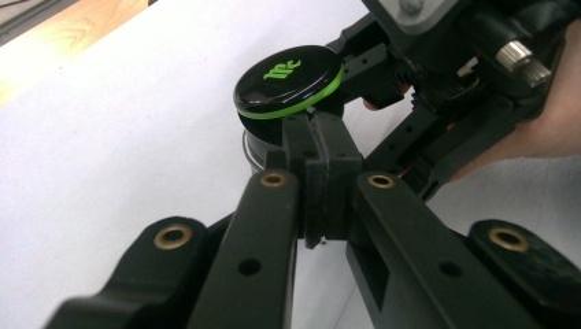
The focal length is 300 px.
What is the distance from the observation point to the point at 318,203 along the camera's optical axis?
0.086 metres

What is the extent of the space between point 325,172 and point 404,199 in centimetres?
2.2

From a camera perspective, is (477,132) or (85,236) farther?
(85,236)

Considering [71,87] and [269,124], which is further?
[71,87]

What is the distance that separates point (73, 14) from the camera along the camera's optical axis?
1.049ft

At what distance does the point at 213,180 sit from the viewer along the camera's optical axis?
8.31 inches

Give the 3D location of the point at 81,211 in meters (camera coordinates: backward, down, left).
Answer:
(-0.196, 0.031, 0.139)

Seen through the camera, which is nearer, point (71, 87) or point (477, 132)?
point (477, 132)

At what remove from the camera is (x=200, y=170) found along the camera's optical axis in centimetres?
21.4

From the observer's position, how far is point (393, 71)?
142 mm

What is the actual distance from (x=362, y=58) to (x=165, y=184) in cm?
15.3

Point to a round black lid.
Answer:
[288,78]

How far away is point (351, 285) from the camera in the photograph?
18.0 cm

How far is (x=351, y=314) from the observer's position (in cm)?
17.2

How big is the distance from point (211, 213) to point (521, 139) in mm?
174

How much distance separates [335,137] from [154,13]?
29.4cm

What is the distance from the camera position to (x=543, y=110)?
0.112 meters

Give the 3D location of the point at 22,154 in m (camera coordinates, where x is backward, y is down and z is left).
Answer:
(-0.215, -0.008, 0.196)
